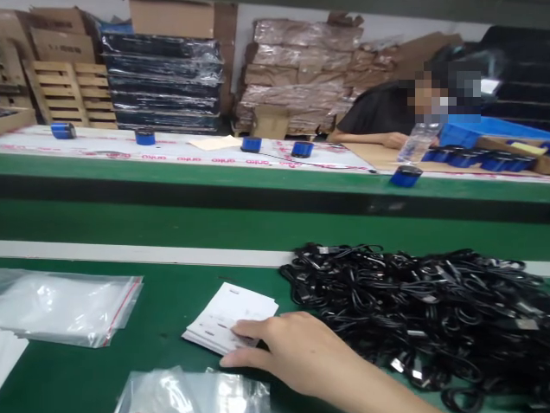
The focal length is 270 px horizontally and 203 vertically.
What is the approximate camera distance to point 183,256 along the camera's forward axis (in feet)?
1.238

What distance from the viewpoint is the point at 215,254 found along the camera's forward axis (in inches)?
15.49

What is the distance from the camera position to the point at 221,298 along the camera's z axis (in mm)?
326

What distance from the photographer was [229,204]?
0.631 metres

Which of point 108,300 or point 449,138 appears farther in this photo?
point 449,138

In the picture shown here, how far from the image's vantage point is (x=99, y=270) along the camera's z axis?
324 millimetres

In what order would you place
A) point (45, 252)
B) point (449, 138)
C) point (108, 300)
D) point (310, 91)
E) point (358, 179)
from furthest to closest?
point (310, 91), point (449, 138), point (358, 179), point (45, 252), point (108, 300)

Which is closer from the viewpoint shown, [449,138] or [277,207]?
[277,207]

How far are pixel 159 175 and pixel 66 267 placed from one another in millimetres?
376

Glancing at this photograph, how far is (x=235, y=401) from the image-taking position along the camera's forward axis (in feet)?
0.724

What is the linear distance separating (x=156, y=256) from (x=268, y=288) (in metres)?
0.172

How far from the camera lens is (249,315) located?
31.2 centimetres

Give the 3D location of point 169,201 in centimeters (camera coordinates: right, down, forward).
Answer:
(-24.4, -1.6, 59.6)

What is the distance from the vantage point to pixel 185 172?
0.661 m

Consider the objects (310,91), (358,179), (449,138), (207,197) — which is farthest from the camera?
(310,91)

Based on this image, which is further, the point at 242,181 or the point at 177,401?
the point at 242,181

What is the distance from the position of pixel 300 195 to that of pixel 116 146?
57.0 centimetres

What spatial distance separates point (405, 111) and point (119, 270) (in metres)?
1.211

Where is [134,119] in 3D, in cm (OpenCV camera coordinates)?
(-140.5, -115.9, 260.0)

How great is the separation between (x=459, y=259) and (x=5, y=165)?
922 mm

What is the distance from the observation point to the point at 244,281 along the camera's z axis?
1.179ft

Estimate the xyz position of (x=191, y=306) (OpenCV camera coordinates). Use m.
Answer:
(-0.103, 0.161, 0.309)

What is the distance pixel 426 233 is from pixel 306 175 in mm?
341
